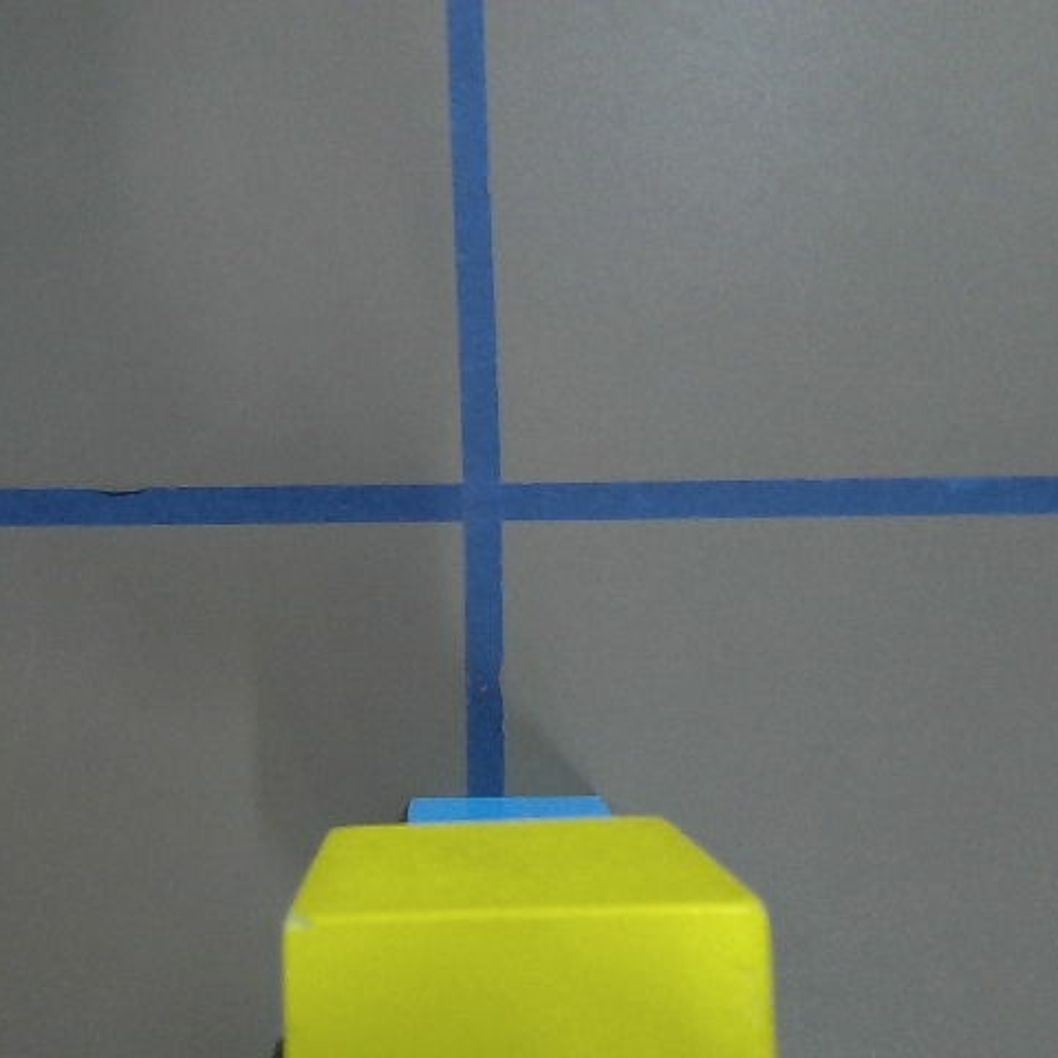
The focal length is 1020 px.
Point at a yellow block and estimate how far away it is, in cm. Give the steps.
Pixel: (549, 937)
Opposite edges: (285, 937), (768, 937)
Apparent span = 768 - 285 = 483 px
Physical span ≈ 6.1 cm
Distance from the camera = focal length × physical span / apparent span = 1020 × 6.1 / 483 = 12.9 cm
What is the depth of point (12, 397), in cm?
27.3
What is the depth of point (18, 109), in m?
0.275
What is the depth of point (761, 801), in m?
0.268
